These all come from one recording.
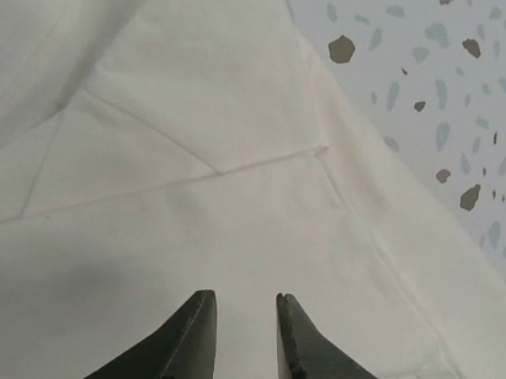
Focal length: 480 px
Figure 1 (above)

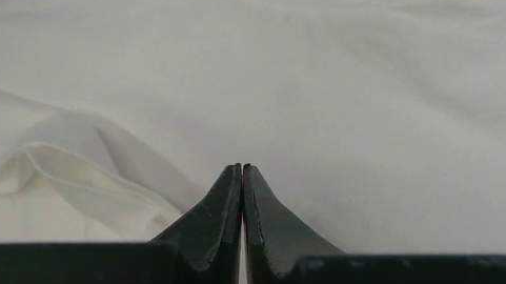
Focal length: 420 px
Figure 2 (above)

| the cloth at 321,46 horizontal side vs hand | right |
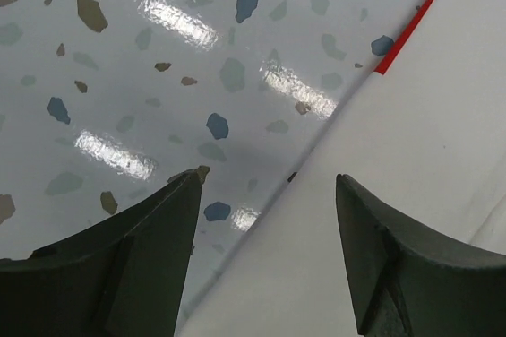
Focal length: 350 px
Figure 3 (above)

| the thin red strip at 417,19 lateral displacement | right: 4 inches |
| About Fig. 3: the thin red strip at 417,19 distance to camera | 9 inches |
